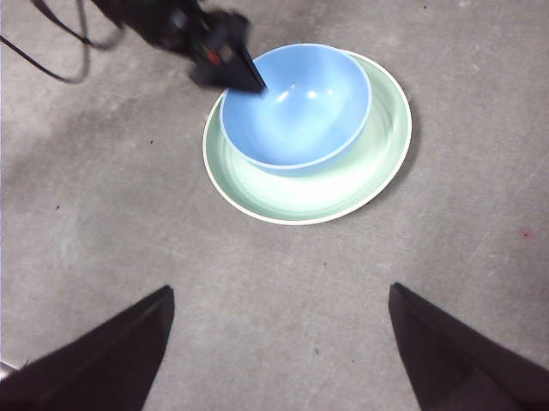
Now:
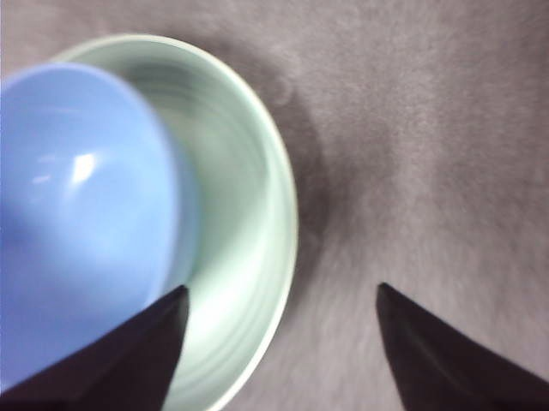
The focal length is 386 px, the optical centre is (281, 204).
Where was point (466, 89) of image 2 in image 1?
[498, 119]
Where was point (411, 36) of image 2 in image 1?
[477, 91]
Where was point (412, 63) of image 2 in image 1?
[475, 102]
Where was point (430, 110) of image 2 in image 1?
[479, 123]
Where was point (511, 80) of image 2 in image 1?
[520, 120]
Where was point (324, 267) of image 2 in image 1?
[408, 178]
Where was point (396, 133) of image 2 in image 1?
[460, 128]
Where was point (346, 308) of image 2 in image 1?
[415, 198]
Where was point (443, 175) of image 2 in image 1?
[479, 151]
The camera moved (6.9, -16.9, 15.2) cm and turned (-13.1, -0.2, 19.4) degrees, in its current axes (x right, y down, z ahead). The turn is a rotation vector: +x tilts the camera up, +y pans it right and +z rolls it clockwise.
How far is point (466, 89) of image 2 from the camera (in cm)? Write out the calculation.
Match in image 1: (498, 119)
Lens distortion: small
With the camera's turn undone = (498, 119) rotated by (13.1, 0.2, -19.4) degrees = (462, -57)
Shift in y = -57 − 89 = -146 px
Pixels from centre = -57 − 204 = -261 px
Depth = (focal length × move down − pixels from centre × move ahead) ÷ shift = (386 × (-16.9) − (-261) × 15.2) ÷ (-146) = (-6523.4 − (-3967.2)) ÷ (-146) = -2556.2 ÷ (-146) = 17.5 cm
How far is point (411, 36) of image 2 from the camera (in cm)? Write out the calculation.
Match in image 1: (477, 91)
Lens distortion: small
With the camera's turn undone = (477, 91) rotated by (13.1, 0.2, -19.4) degrees = (432, -82)
Shift in y = -82 − 36 = -118 px
Pixels from centre = -82 − 204 = -286 px
Depth = (focal length × move down − pixels from centre × move ahead) ÷ shift = (386 × (-16.9) − (-286) × 15.2) ÷ (-118) = (-6523.4 − (-4347.2)) ÷ (-118) = -2176.2 ÷ (-118) = 18.4 cm
